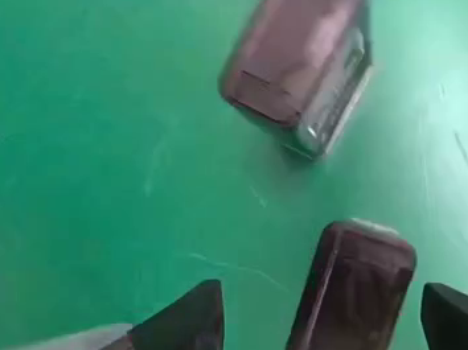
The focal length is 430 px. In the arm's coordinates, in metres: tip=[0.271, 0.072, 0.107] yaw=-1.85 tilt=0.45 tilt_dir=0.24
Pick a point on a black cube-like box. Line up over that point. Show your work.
Black cube-like box: pixel (349, 309)
Spot straight below the gripper: (339, 288)
Offset right in the image ≈ 0.004 m
Offset up in the image ≈ -0.007 m
Image right, in the arm's axes = (cos(yaw), sin(yaw)) = (cos(-1.85), sin(-1.85)) = (-0.276, -0.961)
Image up, in the arm's axes = (-sin(yaw), cos(yaw)) = (0.961, -0.276)
Move = offset right × image right + offset up × image up = 0.004 × (-0.276, -0.961) + (-0.007) × (0.961, -0.276) = (-0.008, -0.002) m
Goal = tip + move = (0.271, 0.072) + (-0.008, -0.002) = (0.263, 0.070) m
Length of the move = √((-0.008)² + (-0.002)²) = 0.008 m
Lined up already (within 0.02 m)? 0.008 < 0.02, so yes
